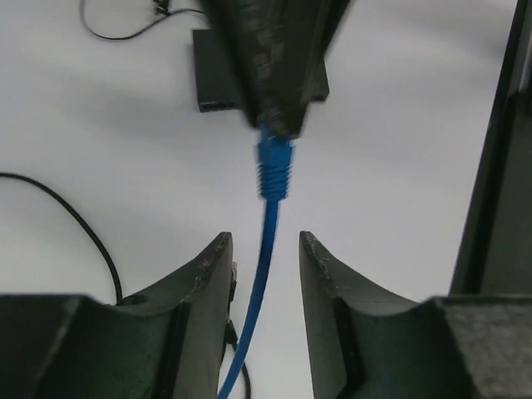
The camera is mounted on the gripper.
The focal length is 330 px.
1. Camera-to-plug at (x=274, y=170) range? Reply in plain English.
5 inches from the camera.
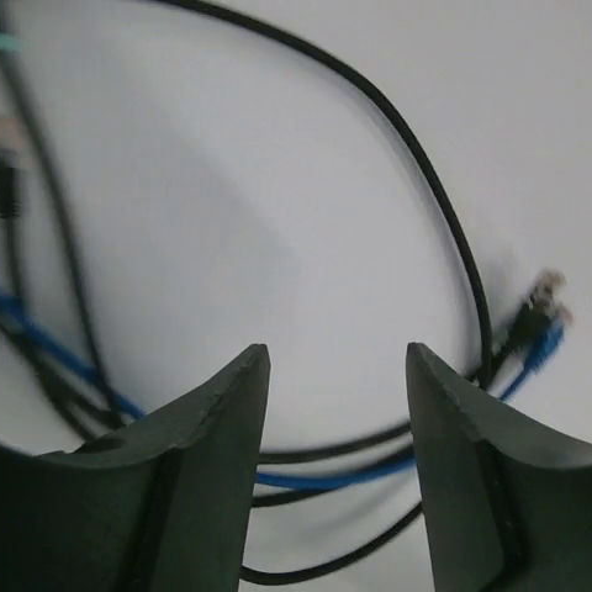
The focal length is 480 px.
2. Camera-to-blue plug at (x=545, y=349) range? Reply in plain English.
11 inches from the camera.
